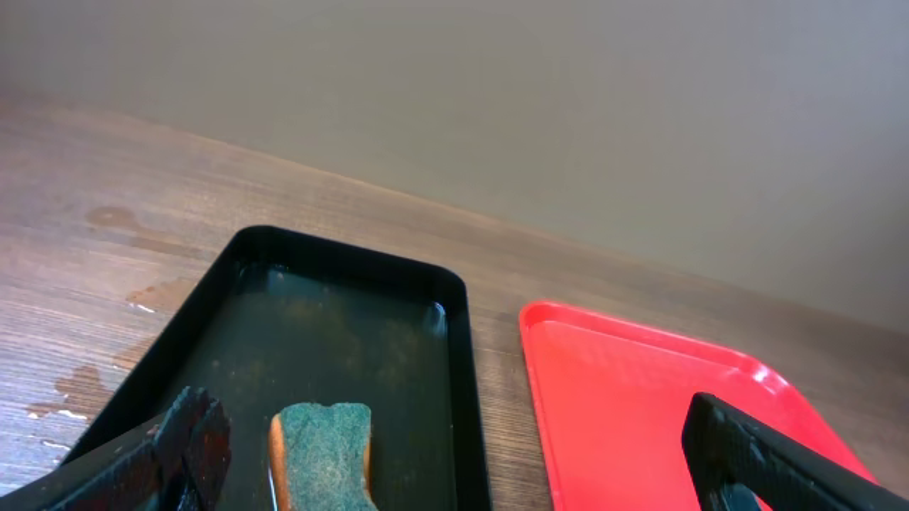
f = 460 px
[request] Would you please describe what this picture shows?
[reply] A black tray holding a sponge-like item with a worn green top and orange sides sits beside a red tray on a wet-spotted wooden table, with dark gripper fingers at the lower edges and a plain wall behind.
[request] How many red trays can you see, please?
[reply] One red tray.
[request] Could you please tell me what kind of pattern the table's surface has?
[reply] The table's surface has a brown wood-grain pattern.
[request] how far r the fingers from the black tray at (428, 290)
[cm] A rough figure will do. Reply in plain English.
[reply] Something like 30 centimeters.
